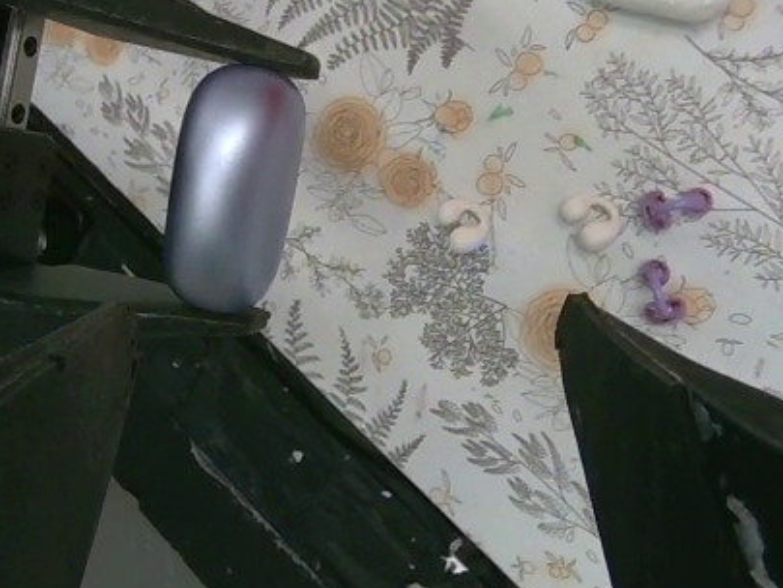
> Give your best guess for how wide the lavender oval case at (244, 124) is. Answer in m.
0.029 m or so.
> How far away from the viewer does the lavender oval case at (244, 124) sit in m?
Roughly 0.176 m.
